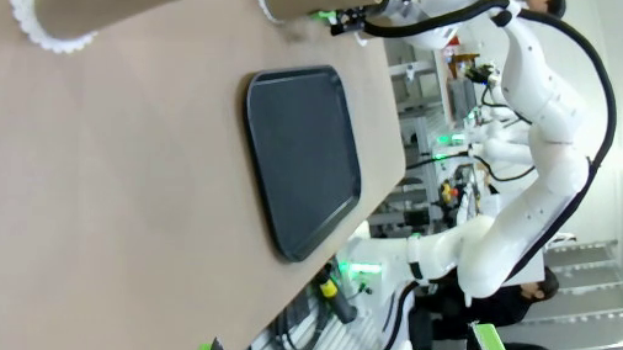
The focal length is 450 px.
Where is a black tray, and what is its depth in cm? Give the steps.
Position in the image: (299, 130)
Edges: (286, 70), (322, 239)
Apparent span = √((322 − 286)² + (239 − 70)²) = 173 px
Actual span ≈ 26.1 cm
Distance = focal length × actual span / apparent span = 450 × 26.1 / 173 = 67.9 cm
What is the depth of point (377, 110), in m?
1.05
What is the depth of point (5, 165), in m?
0.26
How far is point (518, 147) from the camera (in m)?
2.33
